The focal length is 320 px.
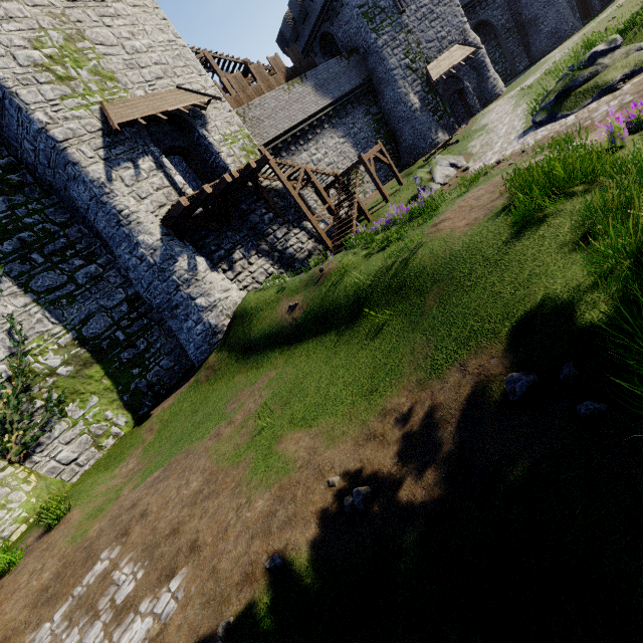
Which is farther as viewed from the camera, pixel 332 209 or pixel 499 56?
pixel 499 56

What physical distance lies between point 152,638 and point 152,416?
1042 cm

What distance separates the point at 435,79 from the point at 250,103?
53.3 ft

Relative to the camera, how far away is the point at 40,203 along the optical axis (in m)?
13.6

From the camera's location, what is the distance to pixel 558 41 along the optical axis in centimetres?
3209

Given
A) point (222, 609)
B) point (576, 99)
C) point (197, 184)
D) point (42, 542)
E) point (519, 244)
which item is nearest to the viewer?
point (222, 609)

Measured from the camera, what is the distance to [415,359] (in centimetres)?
562

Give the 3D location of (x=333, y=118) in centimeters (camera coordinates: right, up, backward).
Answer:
(92, 1627, -2570)

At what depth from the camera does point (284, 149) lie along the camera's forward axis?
2314 cm

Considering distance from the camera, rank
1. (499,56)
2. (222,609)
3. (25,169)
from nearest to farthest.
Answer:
(222,609) → (25,169) → (499,56)

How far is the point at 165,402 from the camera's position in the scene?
14.0 m

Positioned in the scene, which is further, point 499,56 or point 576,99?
point 499,56

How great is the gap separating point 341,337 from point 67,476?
1198cm

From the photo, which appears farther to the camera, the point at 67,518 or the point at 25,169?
the point at 25,169

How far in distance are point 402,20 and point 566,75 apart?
64.6 feet

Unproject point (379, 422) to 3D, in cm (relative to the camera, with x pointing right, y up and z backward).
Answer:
(93, -163, -520)

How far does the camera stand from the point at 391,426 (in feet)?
16.1

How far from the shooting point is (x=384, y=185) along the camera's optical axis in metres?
27.8

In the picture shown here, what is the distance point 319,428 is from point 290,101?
24651 millimetres

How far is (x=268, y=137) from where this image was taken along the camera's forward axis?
22.0m

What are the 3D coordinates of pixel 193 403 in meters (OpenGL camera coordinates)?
(-5.04, -3.22, -12.64)

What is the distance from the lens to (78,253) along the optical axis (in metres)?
14.1

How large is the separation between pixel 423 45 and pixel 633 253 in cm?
3287
